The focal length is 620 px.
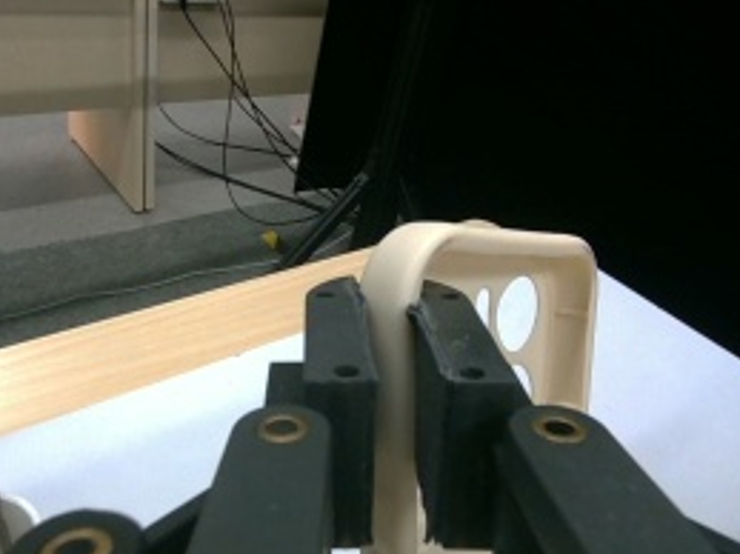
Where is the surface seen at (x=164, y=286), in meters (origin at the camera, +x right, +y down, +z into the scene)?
(-0.522, 0.025, 1.541)

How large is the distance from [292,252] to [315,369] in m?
1.55

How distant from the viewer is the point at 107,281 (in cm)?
151.8

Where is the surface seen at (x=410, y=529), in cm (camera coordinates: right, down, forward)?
(0.6, 4.0, 9.7)

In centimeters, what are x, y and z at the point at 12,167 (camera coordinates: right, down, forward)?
(-111.7, -34.5, 187.1)

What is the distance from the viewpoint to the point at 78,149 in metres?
2.02

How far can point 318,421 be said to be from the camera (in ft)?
0.24

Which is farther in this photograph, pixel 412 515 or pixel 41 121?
pixel 41 121

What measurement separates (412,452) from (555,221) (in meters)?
1.25

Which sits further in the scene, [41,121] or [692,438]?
[41,121]

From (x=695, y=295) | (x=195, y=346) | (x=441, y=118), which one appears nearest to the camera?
(x=195, y=346)

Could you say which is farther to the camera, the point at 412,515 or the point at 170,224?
the point at 170,224

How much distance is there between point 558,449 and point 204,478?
0.33 meters

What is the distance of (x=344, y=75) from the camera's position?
1.50 meters

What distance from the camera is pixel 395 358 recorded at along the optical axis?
0.330ft

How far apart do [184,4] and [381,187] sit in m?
0.65

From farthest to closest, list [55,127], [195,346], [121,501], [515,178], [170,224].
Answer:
[55,127]
[170,224]
[515,178]
[195,346]
[121,501]

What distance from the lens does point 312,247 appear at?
160.6 centimetres

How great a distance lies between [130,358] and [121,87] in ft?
4.34

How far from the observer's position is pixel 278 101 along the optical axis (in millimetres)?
1992

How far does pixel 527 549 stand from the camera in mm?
71

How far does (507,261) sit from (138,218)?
177.6cm

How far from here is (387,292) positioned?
0.11m
